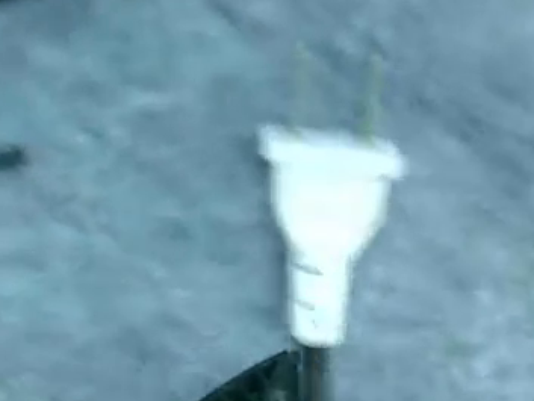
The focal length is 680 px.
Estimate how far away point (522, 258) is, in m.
0.131
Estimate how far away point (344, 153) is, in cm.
12.3
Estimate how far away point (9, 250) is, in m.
0.132
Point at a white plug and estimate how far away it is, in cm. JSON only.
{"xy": [333, 176], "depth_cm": 12.4}
